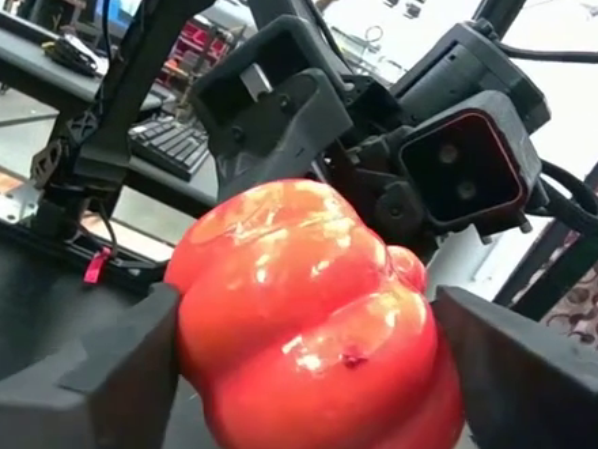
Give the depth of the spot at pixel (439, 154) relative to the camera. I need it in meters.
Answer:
0.201 meters from the camera.
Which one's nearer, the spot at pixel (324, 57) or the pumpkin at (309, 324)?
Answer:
The closer one is the pumpkin at (309, 324).
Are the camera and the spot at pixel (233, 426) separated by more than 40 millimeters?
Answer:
yes
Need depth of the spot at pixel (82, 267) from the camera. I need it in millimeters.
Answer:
Close to 522 millimeters.
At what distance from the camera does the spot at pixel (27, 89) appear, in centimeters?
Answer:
Close to 79.3 centimeters.
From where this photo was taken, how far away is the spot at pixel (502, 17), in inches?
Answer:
Looks like 18.9 inches.
